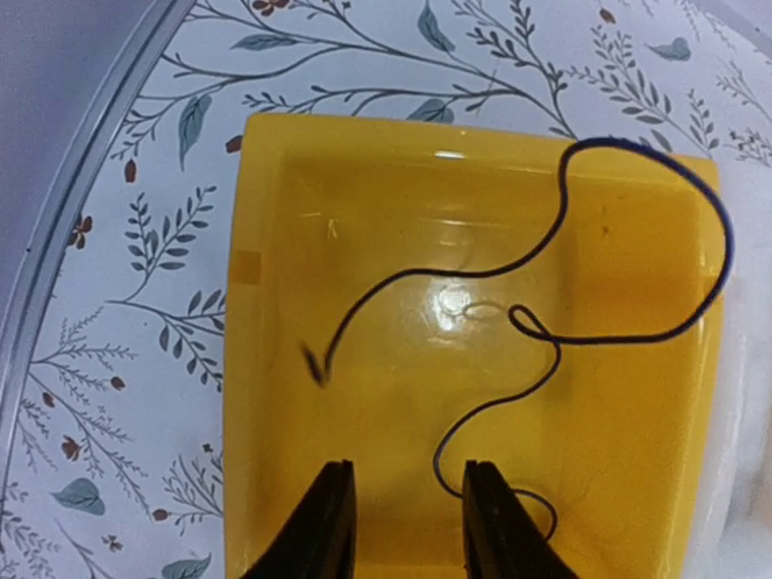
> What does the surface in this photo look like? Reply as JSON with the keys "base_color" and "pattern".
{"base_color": "white", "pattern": "leafy branches with small reddish-brown buds or flowers"}
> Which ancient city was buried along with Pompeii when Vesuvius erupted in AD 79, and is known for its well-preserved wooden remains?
Herculaneum
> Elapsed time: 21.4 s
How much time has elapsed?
21.4 s
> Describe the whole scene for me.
The camera looks down at a yellow plastic bin on a surface with a leaf print. A thin dark cord loops and curls across the bin, and two black gripper fingers reach in from the bottom of the view.
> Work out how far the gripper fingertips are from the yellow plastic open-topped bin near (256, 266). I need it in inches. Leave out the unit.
2.3
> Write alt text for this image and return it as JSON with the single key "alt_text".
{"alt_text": "A dark cord curling in and above a yellow plastic bin, with black gripper fingers at the bottom of the frame"}
